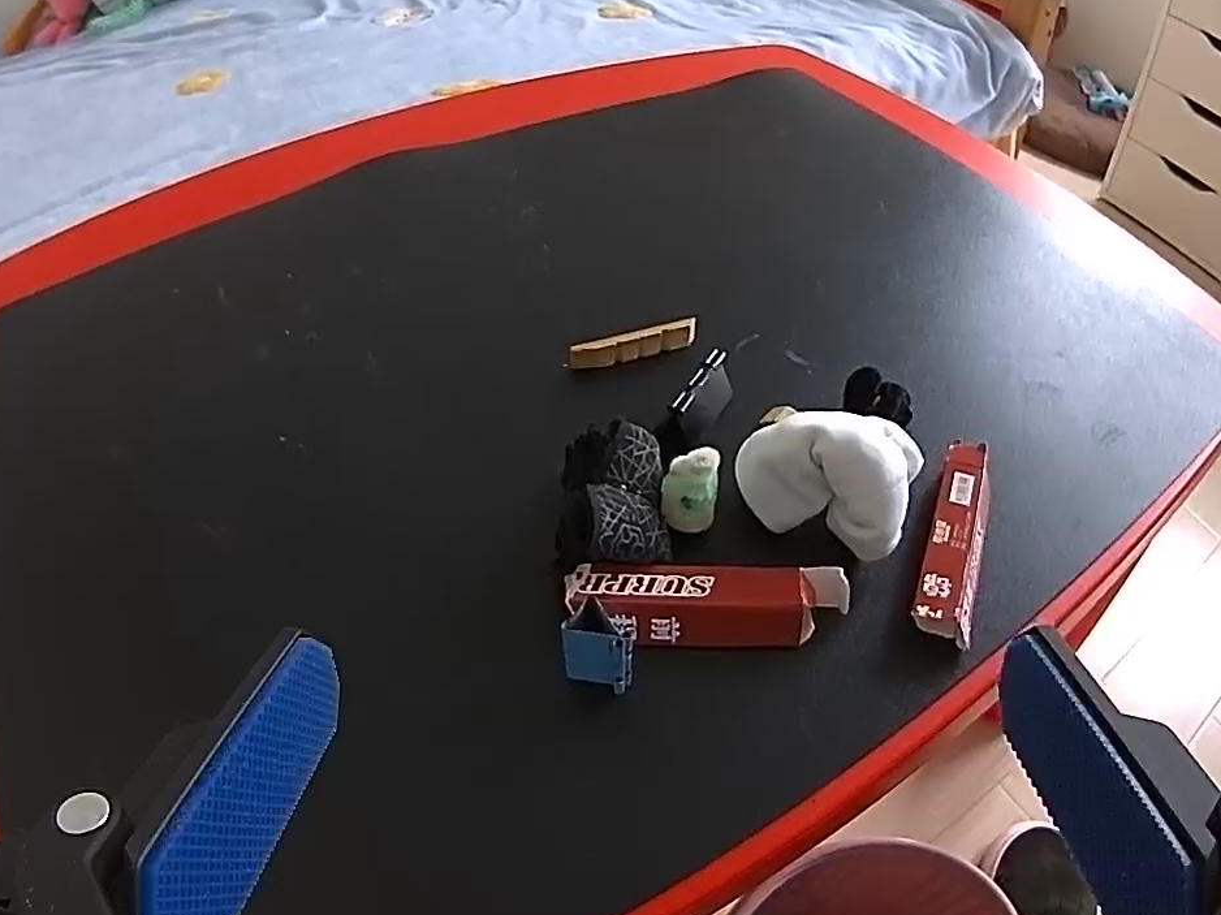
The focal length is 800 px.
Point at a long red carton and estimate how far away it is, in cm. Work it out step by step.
Position in the image: (676, 604)
Edges: (707, 566), (707, 647)
Size in the image = 647 − 566 = 81 px
Real size ≈ 2.7 cm
Depth = focal length × real size / size in the image = 800 × 2.7 / 81 = 26.7 cm
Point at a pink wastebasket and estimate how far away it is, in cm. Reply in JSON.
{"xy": [893, 892], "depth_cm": 48.7}
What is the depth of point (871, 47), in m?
0.83
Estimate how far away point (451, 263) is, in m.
0.40
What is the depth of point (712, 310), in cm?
38.7
